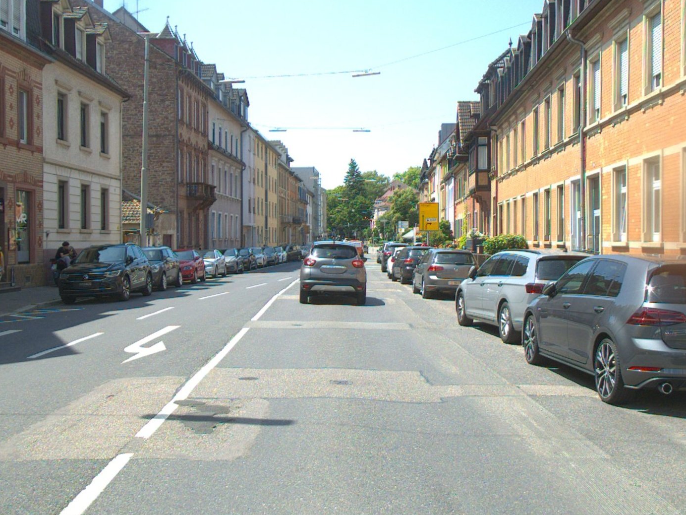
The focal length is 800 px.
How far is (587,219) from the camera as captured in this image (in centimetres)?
2413

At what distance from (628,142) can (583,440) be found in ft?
51.3

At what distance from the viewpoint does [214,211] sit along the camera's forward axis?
2341 inches

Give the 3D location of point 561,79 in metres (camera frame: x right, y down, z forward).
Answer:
(7.61, -5.92, 27.87)

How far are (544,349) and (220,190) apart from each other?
53.2m

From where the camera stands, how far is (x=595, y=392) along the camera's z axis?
8.39 m

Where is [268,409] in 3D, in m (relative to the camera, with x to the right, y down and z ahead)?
(-0.68, 1.32, 7.34)

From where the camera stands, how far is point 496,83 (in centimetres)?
4546

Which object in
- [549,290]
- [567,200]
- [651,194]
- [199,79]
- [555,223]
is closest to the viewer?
[549,290]

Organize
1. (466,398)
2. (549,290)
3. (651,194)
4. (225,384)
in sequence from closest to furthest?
1. (466,398)
2. (225,384)
3. (549,290)
4. (651,194)

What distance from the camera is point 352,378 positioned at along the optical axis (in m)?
8.98

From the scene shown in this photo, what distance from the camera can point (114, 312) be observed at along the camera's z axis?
740 inches

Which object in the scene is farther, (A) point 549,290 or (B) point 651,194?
(B) point 651,194

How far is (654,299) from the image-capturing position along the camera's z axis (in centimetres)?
765

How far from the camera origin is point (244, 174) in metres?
70.9

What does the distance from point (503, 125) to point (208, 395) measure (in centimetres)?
3590

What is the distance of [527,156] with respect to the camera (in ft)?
114

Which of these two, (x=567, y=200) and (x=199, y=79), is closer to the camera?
(x=567, y=200)

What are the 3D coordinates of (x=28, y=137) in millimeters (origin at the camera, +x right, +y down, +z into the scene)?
(-11042, -4003, 27973)

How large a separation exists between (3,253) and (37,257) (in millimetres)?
5739

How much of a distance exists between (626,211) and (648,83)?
11.8 ft

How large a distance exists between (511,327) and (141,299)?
1353 cm

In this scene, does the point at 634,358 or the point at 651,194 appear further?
the point at 651,194
